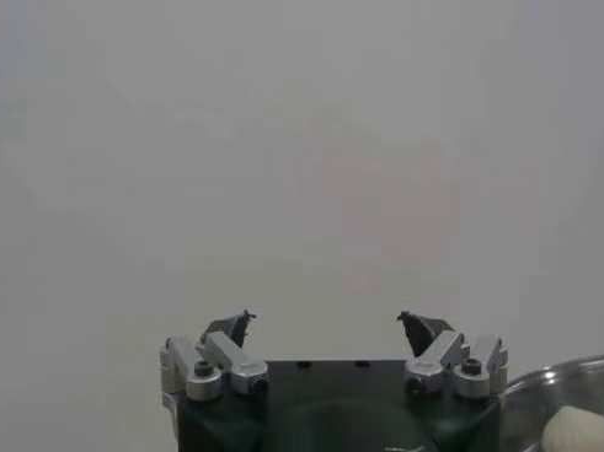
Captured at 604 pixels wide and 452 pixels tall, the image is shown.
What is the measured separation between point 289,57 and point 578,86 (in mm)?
471

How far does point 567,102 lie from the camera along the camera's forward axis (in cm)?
65.0

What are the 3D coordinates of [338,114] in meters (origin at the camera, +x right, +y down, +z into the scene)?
(0.058, -0.175, 0.640)

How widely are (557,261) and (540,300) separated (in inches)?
2.90

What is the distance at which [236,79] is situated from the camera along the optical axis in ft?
2.065

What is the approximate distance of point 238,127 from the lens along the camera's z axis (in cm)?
63.3

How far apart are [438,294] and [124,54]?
61.4 centimetres

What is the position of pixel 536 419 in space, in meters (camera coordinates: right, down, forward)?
(0.270, 0.222, 0.458)

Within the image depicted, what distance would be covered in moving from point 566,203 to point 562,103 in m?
0.164

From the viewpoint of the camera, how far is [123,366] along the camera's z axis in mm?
621

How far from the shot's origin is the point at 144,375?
0.621m

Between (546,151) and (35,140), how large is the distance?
32.03 inches

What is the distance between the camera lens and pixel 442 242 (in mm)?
658

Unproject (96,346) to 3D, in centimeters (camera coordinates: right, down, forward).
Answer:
(-31.7, 18.7, 62.1)

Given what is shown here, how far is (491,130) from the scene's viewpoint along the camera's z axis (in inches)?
25.53

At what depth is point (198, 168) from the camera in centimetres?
63.1

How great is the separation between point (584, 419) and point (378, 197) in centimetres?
37.9

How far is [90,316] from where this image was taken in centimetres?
62.2
